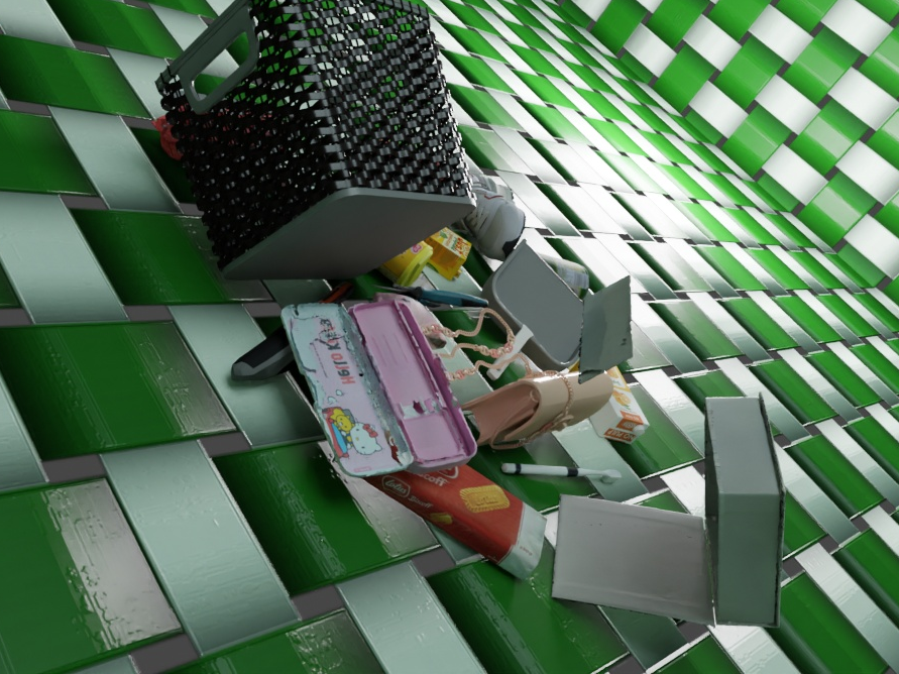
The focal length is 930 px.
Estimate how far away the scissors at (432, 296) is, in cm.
114.8
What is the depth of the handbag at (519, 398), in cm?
105.8
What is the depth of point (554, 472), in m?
1.067
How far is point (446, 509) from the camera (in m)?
0.894
